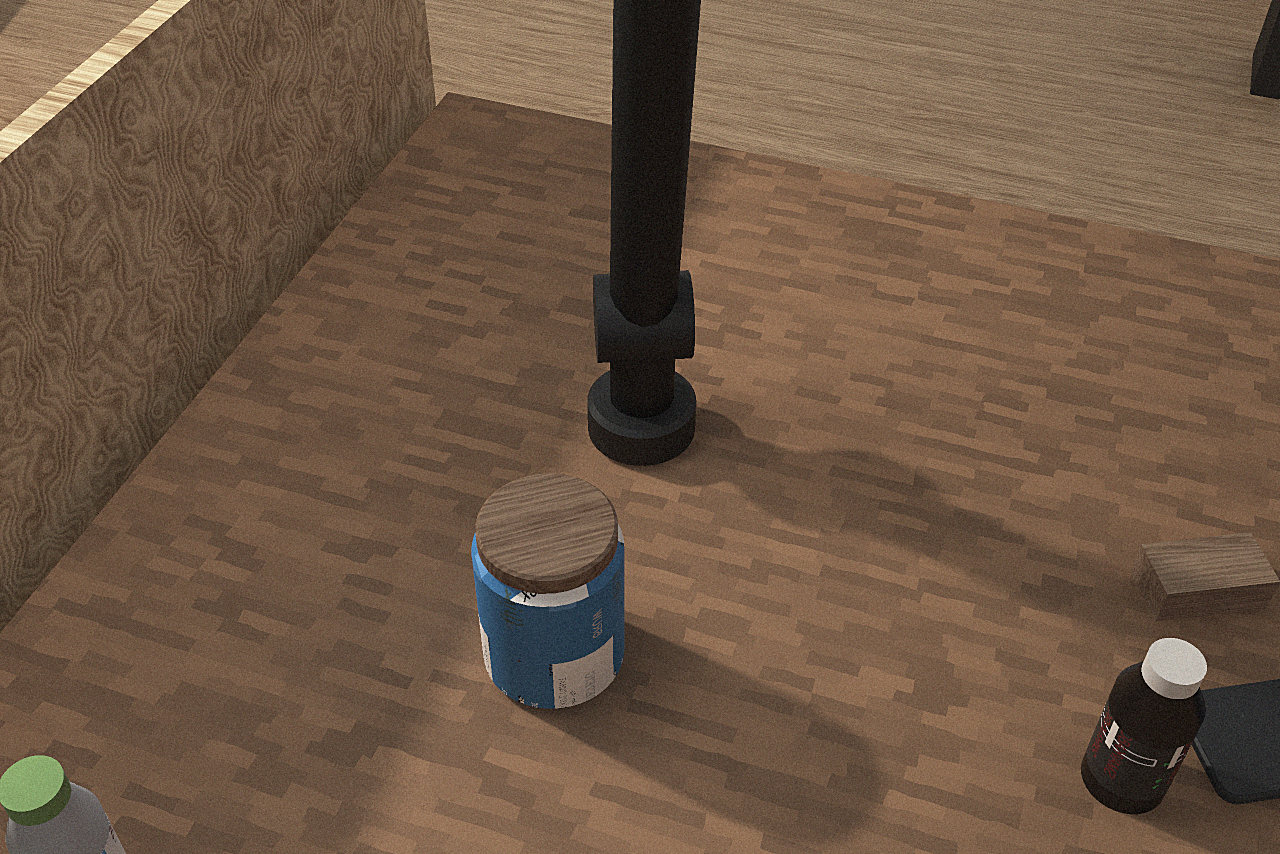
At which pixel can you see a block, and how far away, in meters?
[1204, 576], 0.893 meters

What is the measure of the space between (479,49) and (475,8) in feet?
0.57

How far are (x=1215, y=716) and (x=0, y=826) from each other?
27.73 inches

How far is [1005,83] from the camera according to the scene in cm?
287.3

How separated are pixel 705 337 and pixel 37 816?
0.60 meters

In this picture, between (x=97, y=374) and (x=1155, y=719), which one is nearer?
(x=1155, y=719)

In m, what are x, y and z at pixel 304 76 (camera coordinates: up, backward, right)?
(0.277, -1.121, -0.266)

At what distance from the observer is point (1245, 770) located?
2.678ft

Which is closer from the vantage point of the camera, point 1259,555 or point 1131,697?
point 1131,697

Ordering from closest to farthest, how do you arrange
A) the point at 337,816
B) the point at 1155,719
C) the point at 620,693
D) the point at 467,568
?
the point at 1155,719
the point at 337,816
the point at 620,693
the point at 467,568

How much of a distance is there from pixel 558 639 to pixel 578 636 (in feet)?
0.04

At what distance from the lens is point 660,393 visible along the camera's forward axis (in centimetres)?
96.8

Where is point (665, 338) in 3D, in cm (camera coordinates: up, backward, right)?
(5.8, -92.1, 1.7)

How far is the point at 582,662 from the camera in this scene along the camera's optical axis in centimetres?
82.0

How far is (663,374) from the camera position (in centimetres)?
95.8

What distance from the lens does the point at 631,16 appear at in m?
0.71

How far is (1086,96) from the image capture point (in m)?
2.84

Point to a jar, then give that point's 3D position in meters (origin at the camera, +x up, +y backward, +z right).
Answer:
(550,589), at (-0.088, -0.771, -0.049)

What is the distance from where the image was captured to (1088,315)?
3.658 ft
